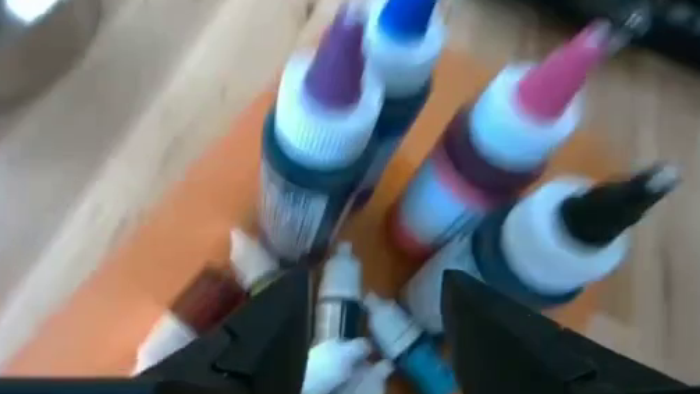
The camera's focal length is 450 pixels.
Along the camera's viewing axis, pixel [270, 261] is 17.7 centimeters out.
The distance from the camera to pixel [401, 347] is 16.8 centimeters.
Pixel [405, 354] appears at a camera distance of 16.7 centimeters.
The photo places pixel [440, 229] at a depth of 16.3 centimeters.
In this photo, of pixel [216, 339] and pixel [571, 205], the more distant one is pixel [571, 205].
